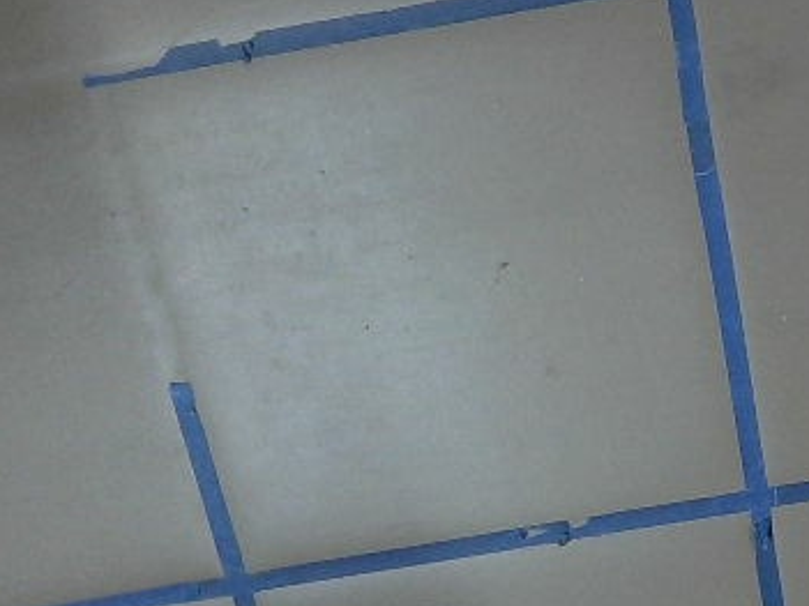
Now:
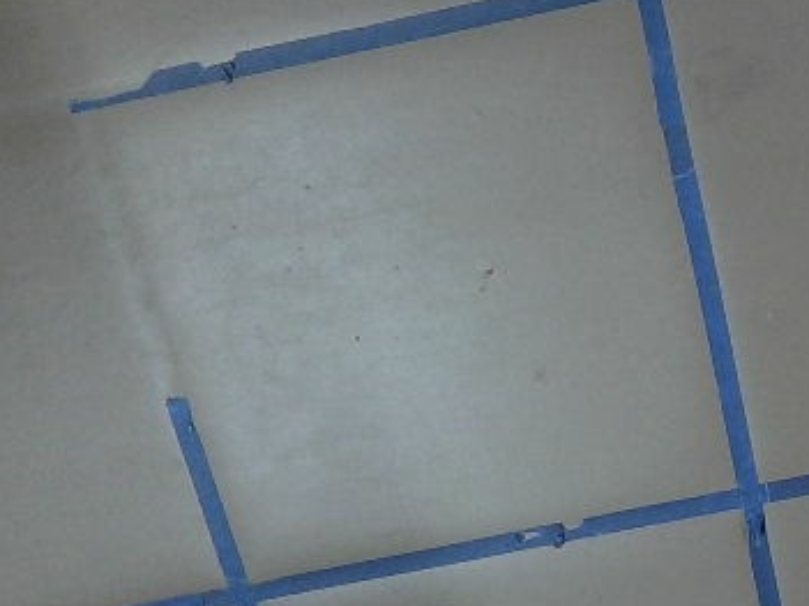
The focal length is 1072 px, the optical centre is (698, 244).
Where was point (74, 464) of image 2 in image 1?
[72, 446]
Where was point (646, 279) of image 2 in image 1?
[663, 277]
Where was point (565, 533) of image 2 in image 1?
[570, 531]
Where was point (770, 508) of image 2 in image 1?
[778, 511]
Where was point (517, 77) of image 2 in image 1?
[541, 67]
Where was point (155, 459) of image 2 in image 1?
[155, 444]
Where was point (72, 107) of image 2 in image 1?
[86, 81]
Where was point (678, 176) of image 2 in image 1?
[700, 173]
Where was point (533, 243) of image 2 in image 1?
[550, 236]
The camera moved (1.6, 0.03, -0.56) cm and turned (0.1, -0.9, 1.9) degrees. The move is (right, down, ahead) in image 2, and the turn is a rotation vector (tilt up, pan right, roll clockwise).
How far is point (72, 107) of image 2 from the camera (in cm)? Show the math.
Match in image 1: (86, 81)
Lens distortion: small
Corrected for the turn = (86, 81) rotated by (-0.1, 0.9, -1.9) degrees = (103, 104)
Shift in x = 103 - 72 = 31 px
Pixels from centre = 103 - 698 = -595 px
Depth = (focal length * move right - pixels from centre * move ahead) / shift = (1072 * 1.6 - (-595) * (-0.56)) / 31 = (1715.2 - 333.2) / 31 = 1382 / 31 = 44.6 cm
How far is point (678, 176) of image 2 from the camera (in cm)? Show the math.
Match in image 1: (700, 173)
Lens distortion: small
Corrected for the turn = (700, 173) rotated by (-0.1, 0.9, -1.9) degrees = (715, 175)
Shift in x = 715 - 678 = 37 px
Pixels from centre = 715 - 698 = 17 px
Depth = (focal length * move right - pixels from centre * move ahead) / shift = (1072 * 1.6 - 17 * (-0.56)) / 37 = (1715.2 - (-9.52)) / 37 = 1724.72 / 37 = 46.6 cm
